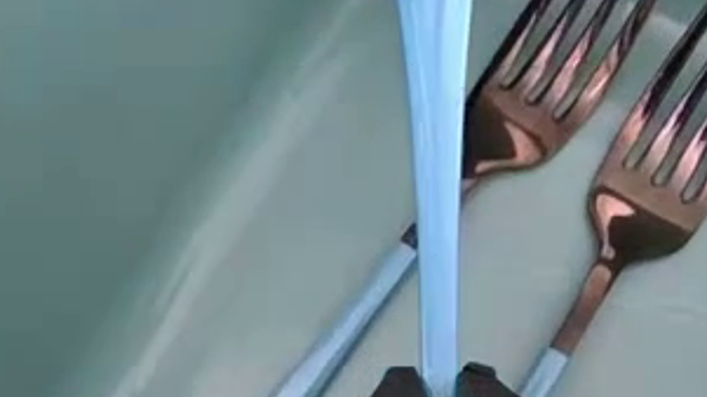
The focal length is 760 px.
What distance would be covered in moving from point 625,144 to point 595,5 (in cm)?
3.0

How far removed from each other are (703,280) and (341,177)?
7.2cm

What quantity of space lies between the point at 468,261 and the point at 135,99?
67 millimetres

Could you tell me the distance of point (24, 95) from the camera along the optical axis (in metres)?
0.110

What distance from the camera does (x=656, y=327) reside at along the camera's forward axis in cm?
13.8

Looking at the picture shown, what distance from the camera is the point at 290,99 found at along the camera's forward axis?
0.524 ft

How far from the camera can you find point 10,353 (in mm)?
125

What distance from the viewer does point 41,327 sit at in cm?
13.0

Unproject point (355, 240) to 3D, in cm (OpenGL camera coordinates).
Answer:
(0.1, -0.9, -15.0)

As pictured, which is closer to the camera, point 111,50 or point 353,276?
point 111,50

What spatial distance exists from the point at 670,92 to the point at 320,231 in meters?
0.074

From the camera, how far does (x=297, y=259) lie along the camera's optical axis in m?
0.150

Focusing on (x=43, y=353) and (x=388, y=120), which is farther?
(x=388, y=120)

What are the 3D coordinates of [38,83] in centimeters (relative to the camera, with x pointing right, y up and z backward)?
(-4.5, 1.6, -11.1)

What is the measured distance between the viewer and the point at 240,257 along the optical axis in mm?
151

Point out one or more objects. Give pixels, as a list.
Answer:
- blue handle (431, 76)

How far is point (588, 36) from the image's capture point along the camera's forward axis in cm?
15.2

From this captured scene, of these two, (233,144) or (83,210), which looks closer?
(83,210)
